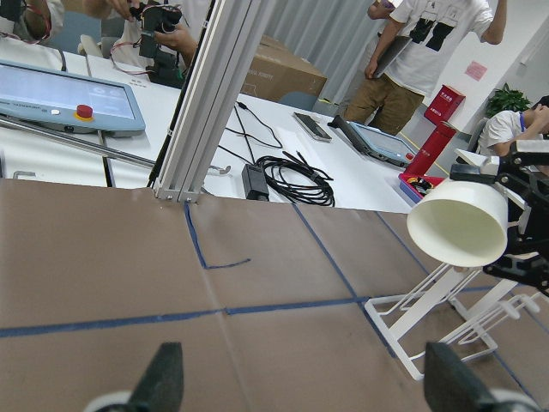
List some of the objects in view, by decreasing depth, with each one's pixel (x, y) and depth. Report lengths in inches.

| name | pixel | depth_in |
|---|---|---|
| smartphone | [310, 125] | 54.7 |
| red cylinder | [443, 132] | 52.0 |
| red box | [408, 189] | 50.3 |
| black cable coil | [322, 194] | 40.0 |
| black power adapter | [256, 187] | 34.3 |
| teach pendant tablet | [53, 99] | 31.2 |
| red cylinder | [85, 112] | 30.3 |

